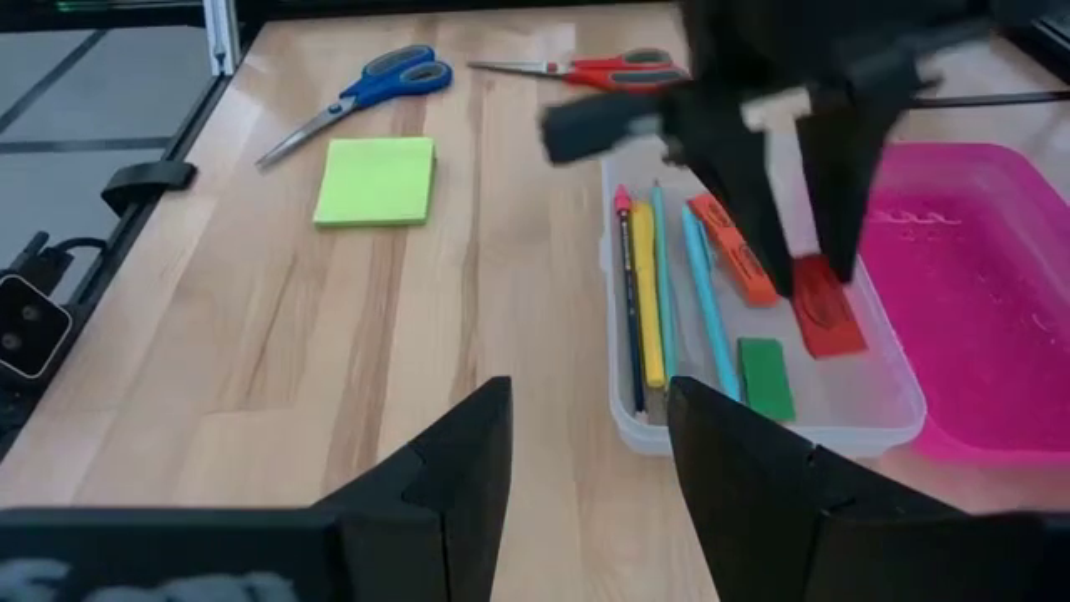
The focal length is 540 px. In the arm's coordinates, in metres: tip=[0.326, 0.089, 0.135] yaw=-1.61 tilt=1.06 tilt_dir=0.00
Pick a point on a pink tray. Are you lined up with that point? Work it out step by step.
Pink tray: at (967, 224)
Going straight down, the gripper lands at: (582, 578)
Offset right in the picture ≈ 0.261 m
Offset up in the picture ≈ 0.207 m
Picture right, in the arm's axes = (cos(yaw), sin(yaw)) = (cos(-1.61), sin(-1.61)) = (-0.039, -0.999)
Picture up, in the arm's axes = (-sin(yaw), cos(yaw)) = (0.999, -0.039)
Move = offset right × picture right + offset up × picture up = 0.261 × (-0.039, -0.999) + 0.207 × (0.999, -0.039) = (0.197, -0.269) m
New position = tip + move = (0.326, 0.089) + (0.197, -0.269) = (0.523, -0.180) m
Distance to move = √(0.197² + (-0.269)²) = 0.333 m
Lined up (within 0.02 m)? 0.333 ≥ 0.02, so no
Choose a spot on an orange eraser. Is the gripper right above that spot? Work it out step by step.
Orange eraser: at (741, 273)
Going straight down, the gripper lands at: (582, 578)
Offset right in the picture ≈ 0.100 m
Offset up in the picture ≈ 0.158 m
Picture right, in the arm's axes = (cos(yaw), sin(yaw)) = (cos(-1.61), sin(-1.61)) = (-0.039, -0.999)
Picture up, in the arm's axes = (-sin(yaw), cos(yaw)) = (0.999, -0.039)
Move = offset right × picture right + offset up × picture up = 0.100 × (-0.039, -0.999) + 0.158 × (0.999, -0.039) = (0.154, -0.106) m
New position = tip + move = (0.326, 0.089) + (0.154, -0.106) = (0.480, -0.017) m
Distance to move = √(0.154² + (-0.106)²) = 0.187 m
Lined up (within 0.02 m)? 0.187 ≥ 0.02, so no
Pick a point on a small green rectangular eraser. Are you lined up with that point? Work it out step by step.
Small green rectangular eraser: at (766, 392)
Going straight down, the gripper lands at: (582, 578)
Offset right in the picture ≈ 0.095 m
Offset up in the picture ≈ 0.082 m
Picture right, in the arm's axes = (cos(yaw), sin(yaw)) = (cos(-1.61), sin(-1.61)) = (-0.039, -0.999)
Picture up, in the arm's axes = (-sin(yaw), cos(yaw)) = (0.999, -0.039)
Move = offset right × picture right + offset up × picture up = 0.095 × (-0.039, -0.999) + 0.082 × (0.999, -0.039) = (0.078, -0.098) m
New position = tip + move = (0.326, 0.089) + (0.078, -0.098) = (0.404, -0.009) m
Distance to move = √(0.078² + (-0.098)²) = 0.125 m
Lined up (within 0.02 m)? 0.125 ≥ 0.02, so no
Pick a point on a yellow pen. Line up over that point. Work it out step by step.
Yellow pen: at (641, 209)
Going straight down, the gripper lands at: (582, 578)
Offset right in the picture ≈ 0.048 m
Offset up in the picture ≈ 0.213 m
Picture right, in the arm's axes = (cos(yaw), sin(yaw)) = (cos(-1.61), sin(-1.61)) = (-0.039, -0.999)
Picture up, in the arm's axes = (-sin(yaw), cos(yaw)) = (0.999, -0.039)
Move = offset right × picture right + offset up × picture up = 0.048 × (-0.039, -0.999) + 0.213 × (0.999, -0.039) = (0.211, -0.056) m
New position = tip + move = (0.326, 0.089) + (0.211, -0.056) = (0.537, 0.033) m
Distance to move = √(0.211² + (-0.056)²) = 0.218 m
Lined up before moving (within 0.02 m)? 0.218 ≥ 0.02, so no
